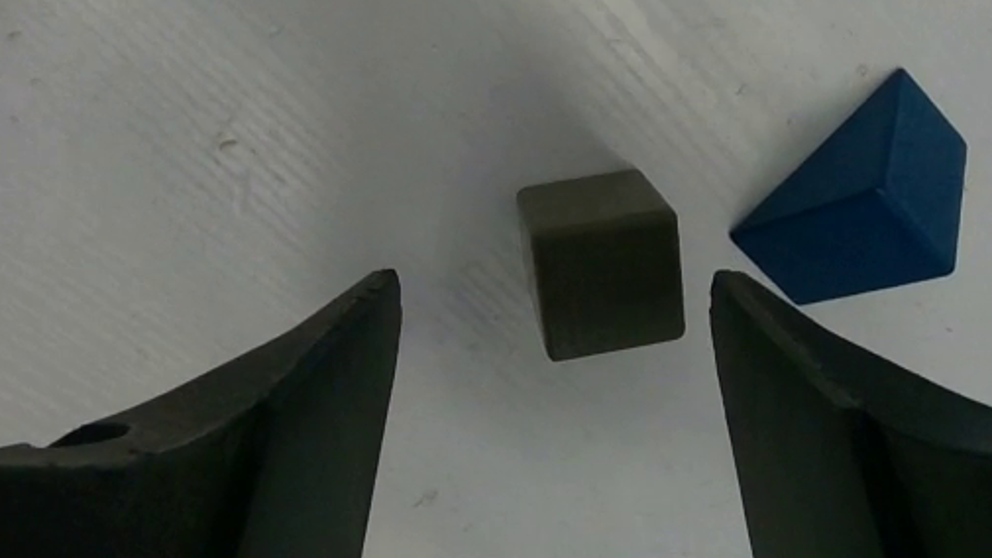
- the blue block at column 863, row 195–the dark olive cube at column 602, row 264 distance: 5.6 centimetres
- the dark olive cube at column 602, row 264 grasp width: 2.9 centimetres
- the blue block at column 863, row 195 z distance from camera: 15.8 centimetres
